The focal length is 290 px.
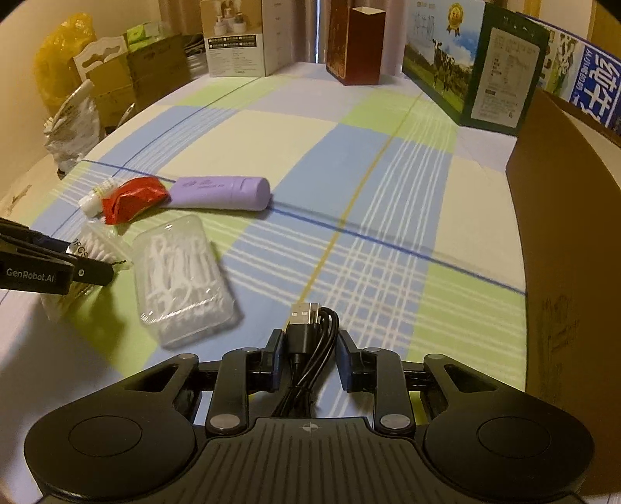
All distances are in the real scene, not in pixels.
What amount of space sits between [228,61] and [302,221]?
445 mm

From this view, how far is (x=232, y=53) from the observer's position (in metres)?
0.422

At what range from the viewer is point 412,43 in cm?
41.0

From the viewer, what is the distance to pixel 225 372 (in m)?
0.080

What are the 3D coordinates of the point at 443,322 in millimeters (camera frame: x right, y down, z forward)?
(88, 35, 175)

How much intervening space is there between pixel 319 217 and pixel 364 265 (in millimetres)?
57

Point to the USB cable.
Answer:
(311, 330)

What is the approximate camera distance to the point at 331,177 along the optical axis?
0.263 m

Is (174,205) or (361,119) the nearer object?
(174,205)

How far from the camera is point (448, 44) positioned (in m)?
0.301

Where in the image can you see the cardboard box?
[575, 252]

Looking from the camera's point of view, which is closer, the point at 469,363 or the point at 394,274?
the point at 469,363

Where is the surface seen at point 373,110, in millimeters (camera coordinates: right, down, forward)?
(90, -224, 360)

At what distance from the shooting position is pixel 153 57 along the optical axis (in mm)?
771

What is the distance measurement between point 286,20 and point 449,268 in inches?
22.03

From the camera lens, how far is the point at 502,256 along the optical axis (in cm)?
20.7

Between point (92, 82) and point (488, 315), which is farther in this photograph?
point (92, 82)

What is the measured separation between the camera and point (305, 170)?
270mm

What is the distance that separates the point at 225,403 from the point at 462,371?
70mm
